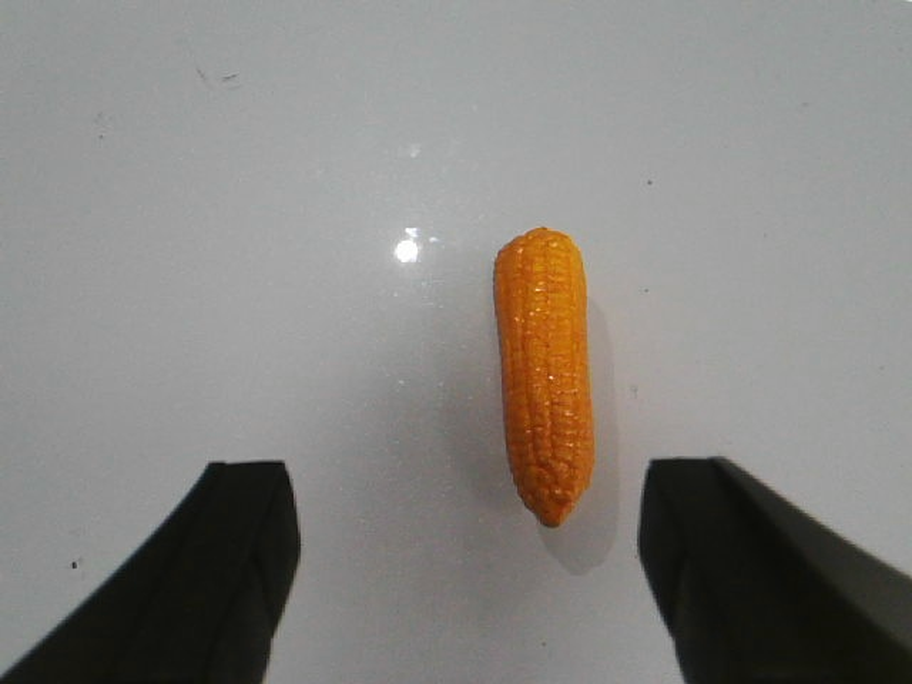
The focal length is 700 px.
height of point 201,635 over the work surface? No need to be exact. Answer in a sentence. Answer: Its height is 10 inches.
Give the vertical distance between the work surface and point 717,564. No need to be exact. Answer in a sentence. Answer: Its height is 9 inches.
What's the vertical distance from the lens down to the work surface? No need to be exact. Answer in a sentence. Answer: It's 13 inches up.
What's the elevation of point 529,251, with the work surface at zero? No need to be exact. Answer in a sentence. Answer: It's 2 inches up.
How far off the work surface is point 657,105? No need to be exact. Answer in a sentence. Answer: Its height is 0 inches.
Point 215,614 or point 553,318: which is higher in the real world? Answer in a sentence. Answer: It's point 215,614.
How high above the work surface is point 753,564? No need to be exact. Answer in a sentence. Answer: Its height is 9 inches.
